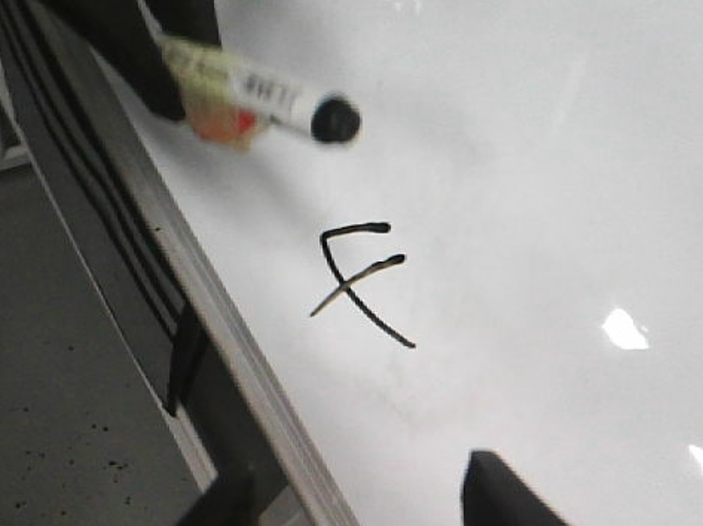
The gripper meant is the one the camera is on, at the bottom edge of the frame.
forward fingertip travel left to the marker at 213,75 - 133 millimetres
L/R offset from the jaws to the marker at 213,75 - 45 millimetres to the left
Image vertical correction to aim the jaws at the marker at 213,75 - up
